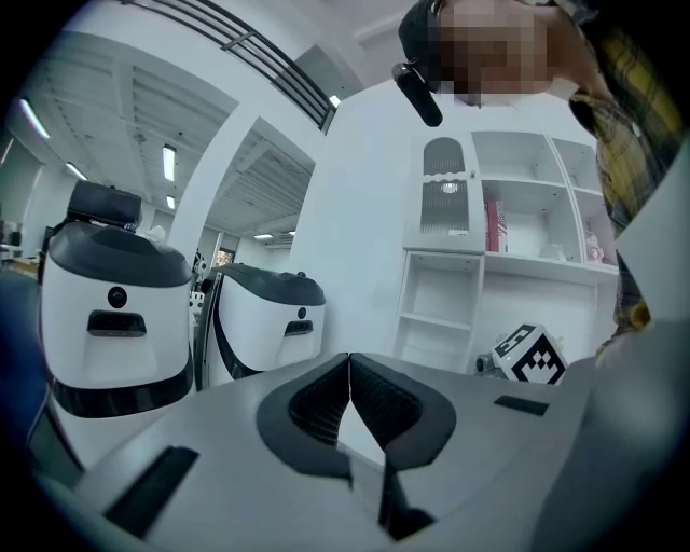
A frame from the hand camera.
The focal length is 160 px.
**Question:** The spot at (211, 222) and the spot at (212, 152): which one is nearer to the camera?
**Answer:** the spot at (212, 152)

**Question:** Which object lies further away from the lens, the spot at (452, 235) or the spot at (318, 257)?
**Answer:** the spot at (318, 257)

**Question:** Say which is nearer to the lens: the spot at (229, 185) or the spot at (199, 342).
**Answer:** the spot at (199, 342)

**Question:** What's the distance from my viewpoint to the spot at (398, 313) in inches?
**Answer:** roughly 23.0 inches

